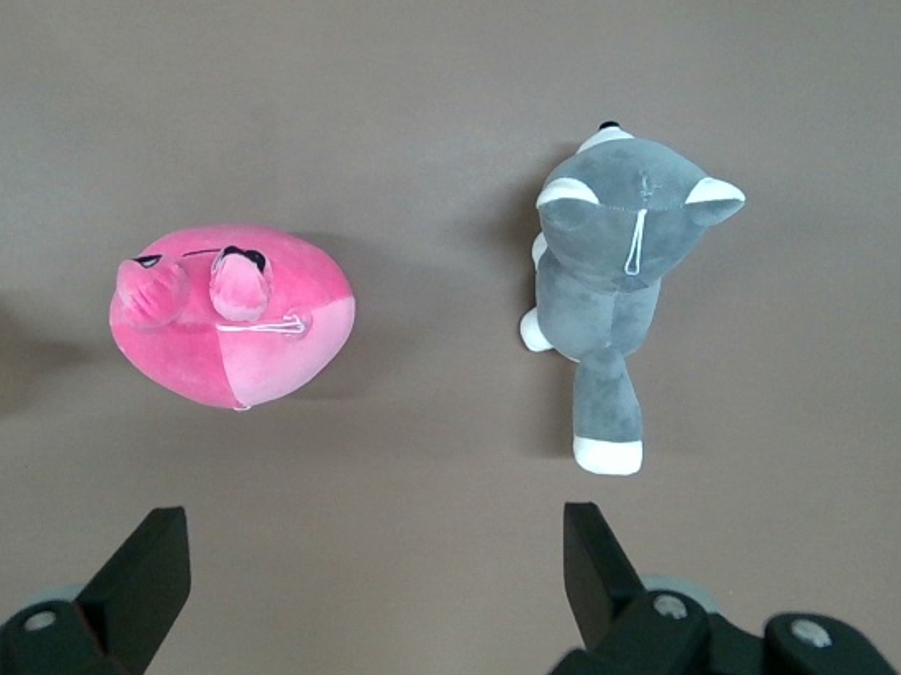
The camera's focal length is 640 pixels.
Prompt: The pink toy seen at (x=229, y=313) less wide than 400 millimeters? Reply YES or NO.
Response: YES

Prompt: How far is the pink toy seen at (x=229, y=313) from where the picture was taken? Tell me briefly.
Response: Estimated at 409 millimeters.

